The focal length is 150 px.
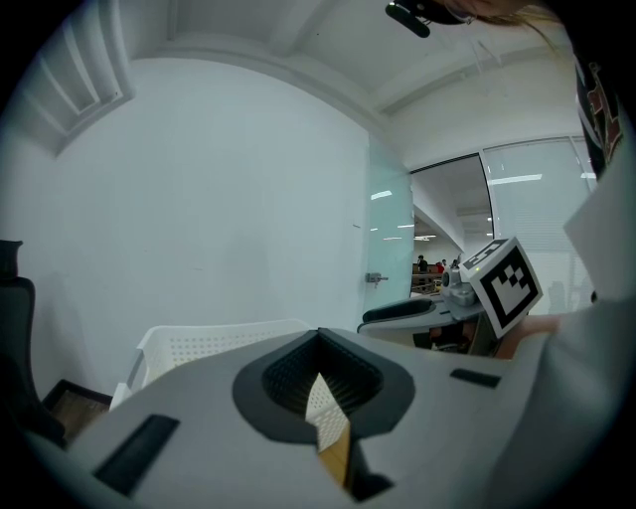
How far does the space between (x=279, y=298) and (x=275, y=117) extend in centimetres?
135.6

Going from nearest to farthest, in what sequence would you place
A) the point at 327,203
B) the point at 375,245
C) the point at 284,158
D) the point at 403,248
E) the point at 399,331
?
the point at 399,331 → the point at 284,158 → the point at 327,203 → the point at 375,245 → the point at 403,248

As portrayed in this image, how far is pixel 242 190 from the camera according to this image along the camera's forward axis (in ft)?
2.682

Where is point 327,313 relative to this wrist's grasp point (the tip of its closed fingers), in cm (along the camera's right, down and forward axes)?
(5.3, 41.4, 103.1)

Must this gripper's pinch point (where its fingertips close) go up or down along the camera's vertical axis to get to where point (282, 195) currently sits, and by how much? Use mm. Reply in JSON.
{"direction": "up", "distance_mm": 452}

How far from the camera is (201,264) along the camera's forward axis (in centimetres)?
69.9

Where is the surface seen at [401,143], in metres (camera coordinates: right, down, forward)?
(1.315, -1.781, 1.905)

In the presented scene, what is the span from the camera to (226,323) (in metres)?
0.748

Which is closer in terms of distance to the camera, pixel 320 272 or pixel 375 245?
pixel 320 272

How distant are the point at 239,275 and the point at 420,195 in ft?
10.692

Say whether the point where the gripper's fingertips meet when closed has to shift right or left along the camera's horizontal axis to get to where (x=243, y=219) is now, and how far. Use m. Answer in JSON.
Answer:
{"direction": "left", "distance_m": 0.458}

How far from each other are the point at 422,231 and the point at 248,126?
5801 millimetres

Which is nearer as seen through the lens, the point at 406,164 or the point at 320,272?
the point at 320,272

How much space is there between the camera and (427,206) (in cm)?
272.3

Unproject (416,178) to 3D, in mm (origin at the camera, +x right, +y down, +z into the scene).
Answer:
(1802, -1418, 2331)

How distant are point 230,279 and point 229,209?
41.0 centimetres

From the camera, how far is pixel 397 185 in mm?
1680

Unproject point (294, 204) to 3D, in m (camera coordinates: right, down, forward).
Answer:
(-0.173, -0.349, 1.002)

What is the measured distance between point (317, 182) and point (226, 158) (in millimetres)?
664

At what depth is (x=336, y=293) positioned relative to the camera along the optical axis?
1.188 metres

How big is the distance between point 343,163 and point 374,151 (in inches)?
22.58

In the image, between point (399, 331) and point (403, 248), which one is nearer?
point (399, 331)

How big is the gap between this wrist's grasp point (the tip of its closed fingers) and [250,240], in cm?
86.3

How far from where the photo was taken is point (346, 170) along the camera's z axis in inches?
49.54

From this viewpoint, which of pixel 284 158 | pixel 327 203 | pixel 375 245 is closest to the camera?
pixel 284 158

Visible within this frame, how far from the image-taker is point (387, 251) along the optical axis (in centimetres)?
153.0

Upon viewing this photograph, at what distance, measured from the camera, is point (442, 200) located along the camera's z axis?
10.041 feet
